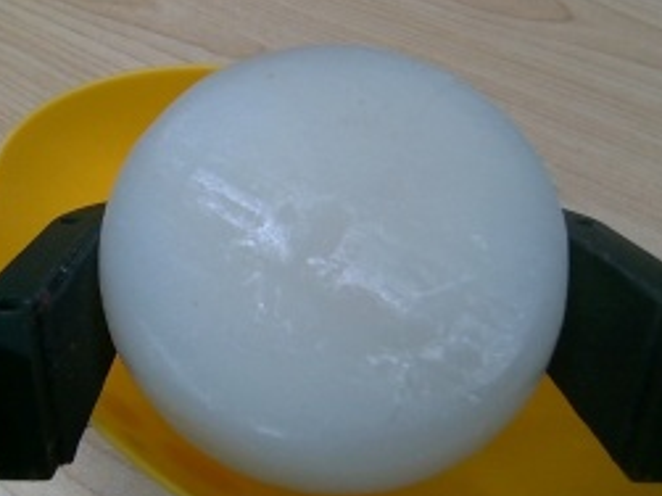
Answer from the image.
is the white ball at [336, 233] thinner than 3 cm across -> No.
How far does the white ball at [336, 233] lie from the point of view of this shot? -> 0.071 m.
